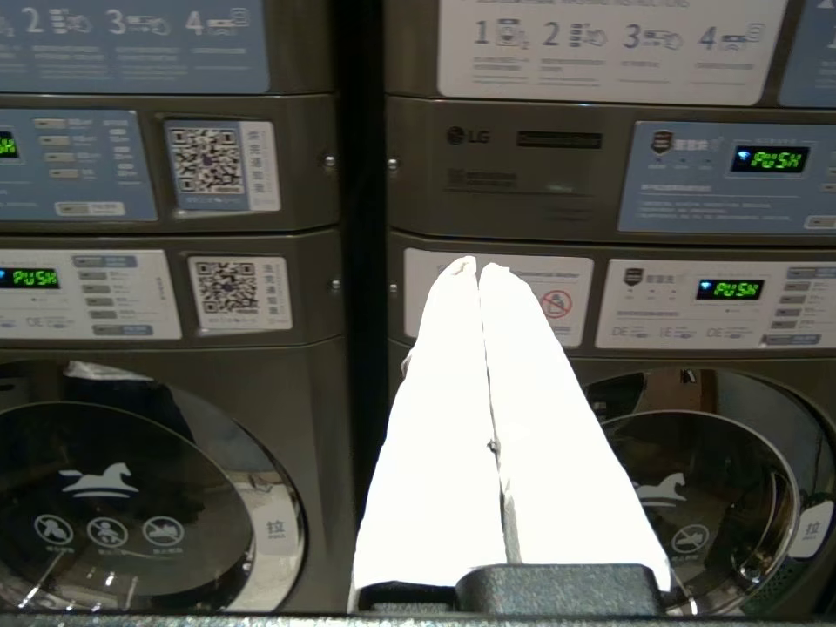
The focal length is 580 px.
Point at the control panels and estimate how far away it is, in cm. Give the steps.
Location: (774, 178)
Endpoints: (776, 234), (777, 123)
Span in the image = sqrt((777 - 776)^2 + (234 - 123)^2) = 111 px
Actual span ≈ 10.8 cm
Distance = focal length * actual span / span in the image = 580 * 10.8 / 111 = 56.4 cm
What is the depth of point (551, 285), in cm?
59.8
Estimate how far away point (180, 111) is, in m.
0.520
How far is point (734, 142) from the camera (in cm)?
52.6
